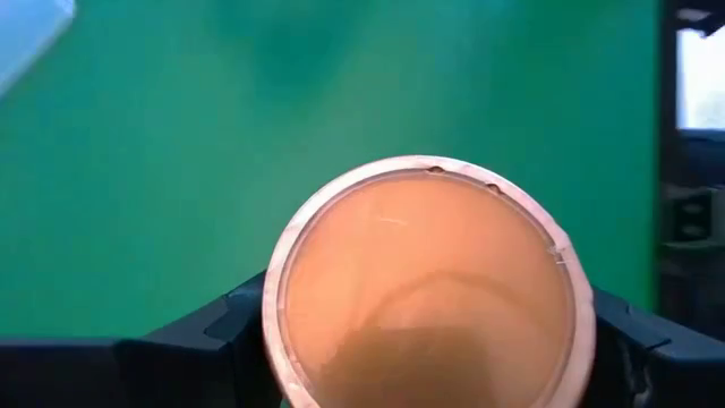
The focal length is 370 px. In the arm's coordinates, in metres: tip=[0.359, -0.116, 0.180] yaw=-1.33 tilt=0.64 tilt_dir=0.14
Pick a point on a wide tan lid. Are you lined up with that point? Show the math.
Wide tan lid: pixel (428, 282)
Spot straight below the gripper: (399, 271)
Offset right in the image ≈ 0.002 m
Offset up in the image ≈ -0.006 m
Image right, in the arm's axes = (cos(yaw), sin(yaw)) = (cos(-1.33), sin(-1.33)) = (0.238, -0.971)
Image up, in the arm's axes = (-sin(yaw), cos(yaw)) = (0.971, 0.238)
Move = offset right × image right + offset up × image up = 0.002 × (0.238, -0.971) + (-0.006) × (0.971, 0.238) = (-0.005, -0.003) m
Goal = tip + move = (0.359, -0.116) + (-0.005, -0.003) = (0.354, -0.119) m
Distance to move = √((-0.005)² + (-0.003)²) = 0.006 m
Lined up (within 0.02 m)? 0.006 < 0.02, so yes
